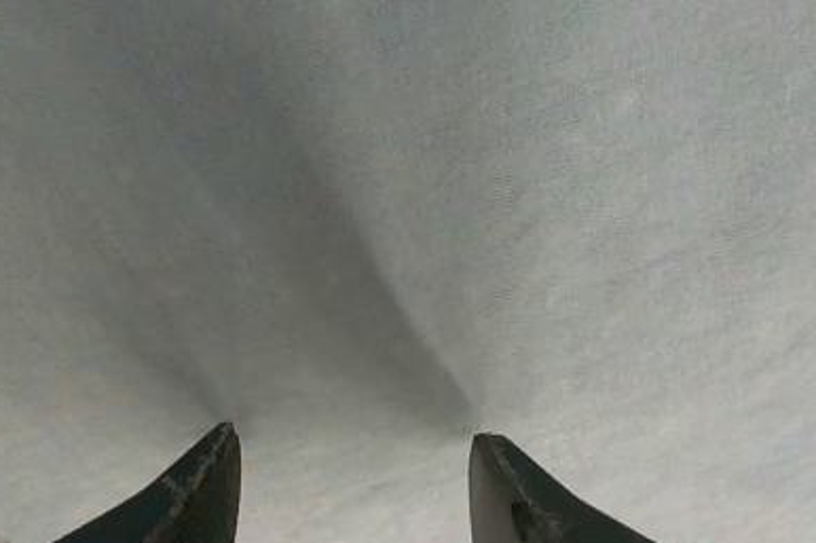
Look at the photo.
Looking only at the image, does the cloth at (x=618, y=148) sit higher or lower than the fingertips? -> higher
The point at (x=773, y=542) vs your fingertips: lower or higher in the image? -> lower
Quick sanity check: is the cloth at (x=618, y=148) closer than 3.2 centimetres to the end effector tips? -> no
